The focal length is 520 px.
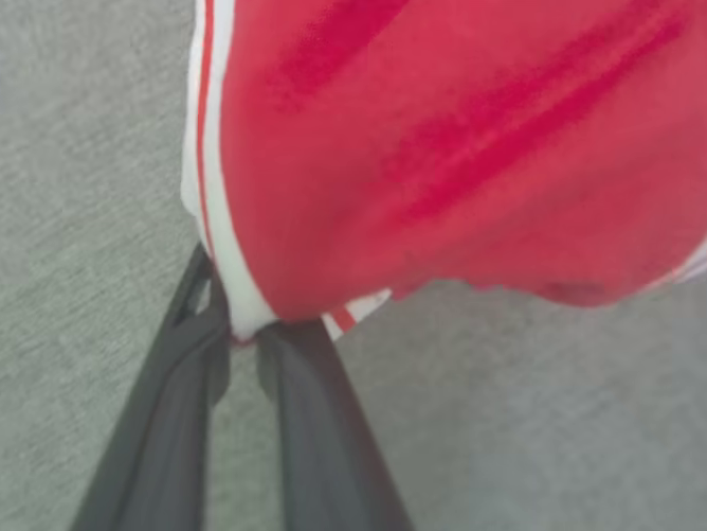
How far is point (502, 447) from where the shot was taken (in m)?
0.14

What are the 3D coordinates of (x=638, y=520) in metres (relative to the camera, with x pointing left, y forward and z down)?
(-0.071, 0.149, 0.064)

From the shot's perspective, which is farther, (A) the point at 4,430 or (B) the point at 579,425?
(B) the point at 579,425

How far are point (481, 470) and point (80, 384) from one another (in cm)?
10.2

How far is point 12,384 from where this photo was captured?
0.401ft

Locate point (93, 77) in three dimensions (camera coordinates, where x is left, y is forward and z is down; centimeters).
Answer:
(7.0, 12.7, -5.1)

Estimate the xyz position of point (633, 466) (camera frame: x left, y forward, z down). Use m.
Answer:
(-0.069, 0.147, 0.050)

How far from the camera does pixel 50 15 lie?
0.417 feet

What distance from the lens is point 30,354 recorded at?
123mm

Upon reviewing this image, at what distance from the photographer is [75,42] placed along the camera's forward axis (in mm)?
127

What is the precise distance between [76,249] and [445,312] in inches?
3.75

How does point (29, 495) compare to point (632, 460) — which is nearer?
point (29, 495)

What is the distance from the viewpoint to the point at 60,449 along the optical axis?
0.407ft

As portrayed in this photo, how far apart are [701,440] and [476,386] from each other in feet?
0.20

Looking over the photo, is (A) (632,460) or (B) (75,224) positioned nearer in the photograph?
(B) (75,224)

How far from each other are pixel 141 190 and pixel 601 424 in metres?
0.13

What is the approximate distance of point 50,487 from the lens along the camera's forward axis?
12.4 centimetres

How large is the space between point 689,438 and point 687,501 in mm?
16

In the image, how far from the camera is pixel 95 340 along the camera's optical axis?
0.410ft

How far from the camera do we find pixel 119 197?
0.13m

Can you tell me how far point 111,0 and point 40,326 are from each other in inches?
3.59
